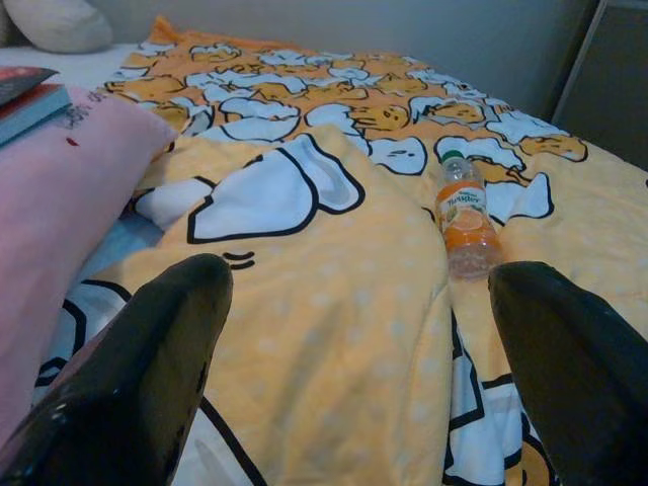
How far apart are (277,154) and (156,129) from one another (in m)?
0.146

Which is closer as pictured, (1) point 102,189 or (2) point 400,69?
(1) point 102,189

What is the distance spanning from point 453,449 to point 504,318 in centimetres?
17.8

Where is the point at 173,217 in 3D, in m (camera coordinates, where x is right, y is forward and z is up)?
(-0.136, 0.369, 0.025)

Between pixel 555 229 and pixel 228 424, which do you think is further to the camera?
pixel 555 229

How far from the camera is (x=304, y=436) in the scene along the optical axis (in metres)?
0.244

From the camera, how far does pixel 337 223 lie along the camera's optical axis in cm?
34.9

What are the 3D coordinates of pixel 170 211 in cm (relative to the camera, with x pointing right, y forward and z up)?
(-14.0, 37.2, 3.1)

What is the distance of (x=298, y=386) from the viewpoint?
252 mm

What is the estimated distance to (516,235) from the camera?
42.0 cm

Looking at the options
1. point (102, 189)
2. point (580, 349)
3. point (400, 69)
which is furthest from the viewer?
point (400, 69)

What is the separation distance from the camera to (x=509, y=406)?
0.273 meters

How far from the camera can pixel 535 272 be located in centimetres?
9.0

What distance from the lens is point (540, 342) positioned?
3.20 inches

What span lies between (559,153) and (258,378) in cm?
60.0

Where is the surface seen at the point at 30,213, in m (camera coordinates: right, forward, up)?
(-0.174, 0.243, 0.019)

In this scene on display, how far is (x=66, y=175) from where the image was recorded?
11.12 inches

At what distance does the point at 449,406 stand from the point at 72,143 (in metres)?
0.318

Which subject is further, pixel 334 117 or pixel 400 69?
pixel 400 69

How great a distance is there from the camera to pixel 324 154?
1.333 ft

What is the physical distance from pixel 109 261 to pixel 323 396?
0.712 feet

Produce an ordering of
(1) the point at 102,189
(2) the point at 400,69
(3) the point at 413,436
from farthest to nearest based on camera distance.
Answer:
(2) the point at 400,69 > (1) the point at 102,189 > (3) the point at 413,436

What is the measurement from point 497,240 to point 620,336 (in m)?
0.349
